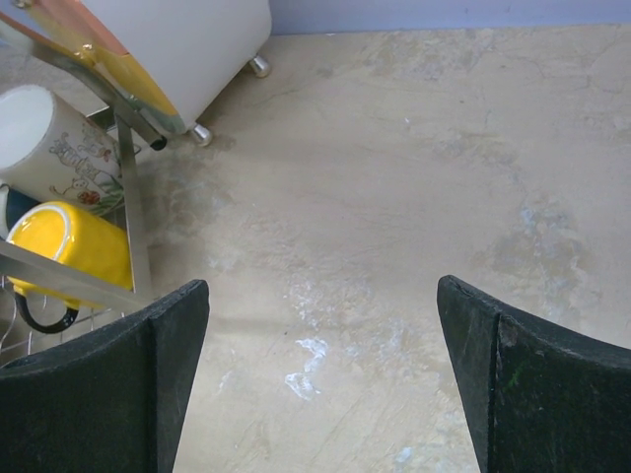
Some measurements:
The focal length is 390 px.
So how far away from us is the white mug at (46, 135) in this picture in millimetres? Roughly is fine. Leave out the unit.

349

is the camera less than 900 mm away from the surface at (366, 339)

yes

Straight-line distance, the white mug at (46, 135) to the dish rack at (130, 229) in millimetres? Roughly is fine. Leave out the unit.

110

How far is the surface at (508, 192) to the surface at (366, 339) in millimetres? Roughly is fine. Leave out the unit.

212

What's the range from the camera to the surface at (400, 288) in millimetres? Roughly is fine. Leave out the unit.

391

